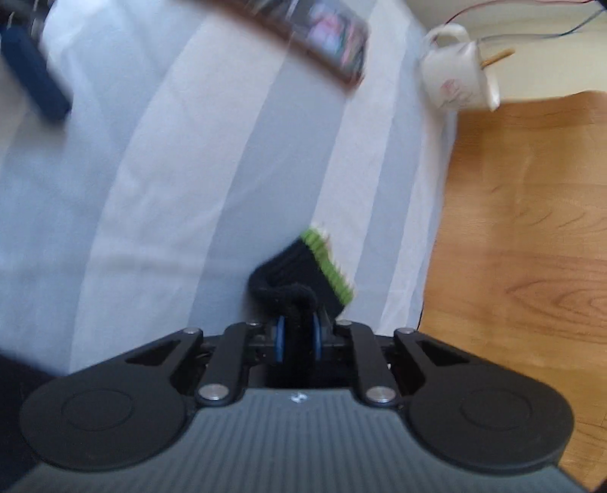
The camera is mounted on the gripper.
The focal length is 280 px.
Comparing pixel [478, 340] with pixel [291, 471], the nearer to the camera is pixel [291, 471].
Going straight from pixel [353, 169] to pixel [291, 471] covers 18.4 centimeters.
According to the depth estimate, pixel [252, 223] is 13.6 centimeters from the camera.
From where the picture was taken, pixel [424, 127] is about 28.4 centimeters away.
